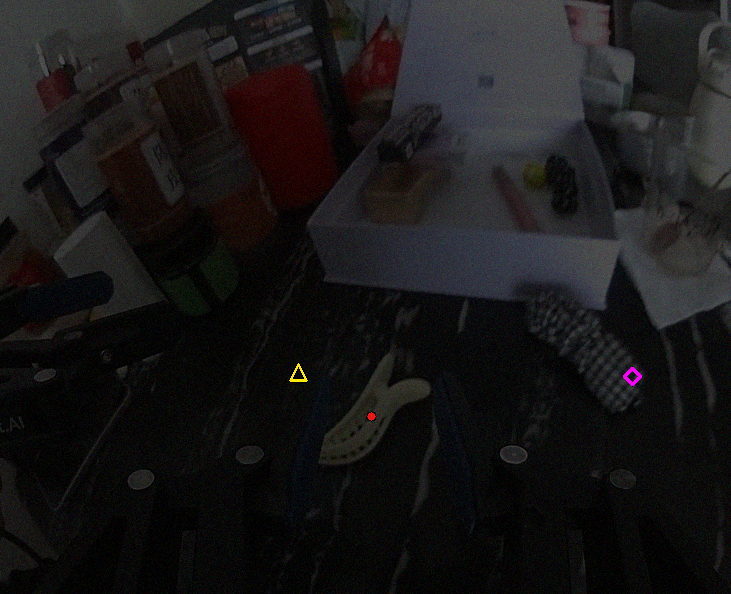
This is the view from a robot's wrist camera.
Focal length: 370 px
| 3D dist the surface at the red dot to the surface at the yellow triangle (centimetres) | 7.7 |
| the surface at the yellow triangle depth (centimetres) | 25.3 |
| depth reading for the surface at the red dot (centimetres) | 19.5 |
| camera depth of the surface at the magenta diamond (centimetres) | 16.6 |
